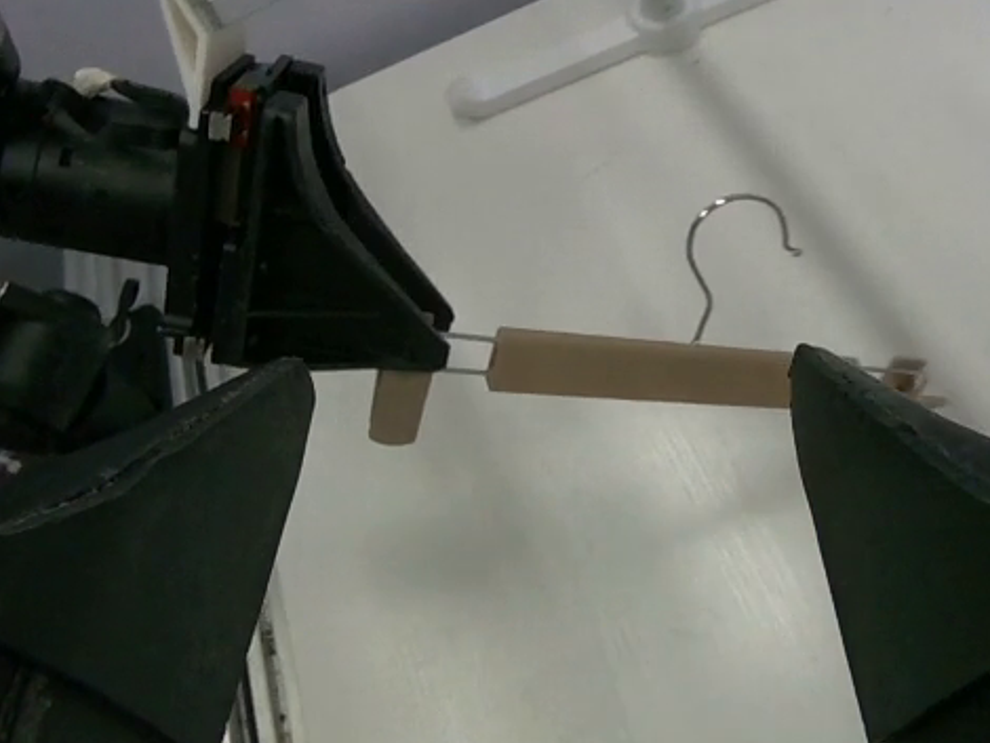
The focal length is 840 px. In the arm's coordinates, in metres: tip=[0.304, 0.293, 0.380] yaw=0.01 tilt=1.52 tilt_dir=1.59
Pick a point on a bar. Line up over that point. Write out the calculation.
Bar: pixel (637, 367)
Where the gripper would land: (679, 700)
Offset right in the image: about 0.001 m
Offset up in the image: about 0.102 m
Image right, in the arm's axes = (cos(yaw), sin(yaw)) = (cos(0.01), sin(0.01)) = (1.000, 0.010)
Image up, in the arm's axes = (-sin(yaw), cos(yaw)) = (-0.010, 1.000)
Move = offset right * image right + offset up * image up = 0.001 * (1.000, 0.010) + 0.102 * (-0.010, 1.000) = (0.000, 0.102) m
Target = tip + move = (0.304, 0.293) + (0.000, 0.102) = (0.304, 0.395) m
Length of the move = sqrt(0.000^2 + 0.102^2) = 0.102 m
Lined up to begin with (within 0.02 m)? 0.102 >= 0.02, so no
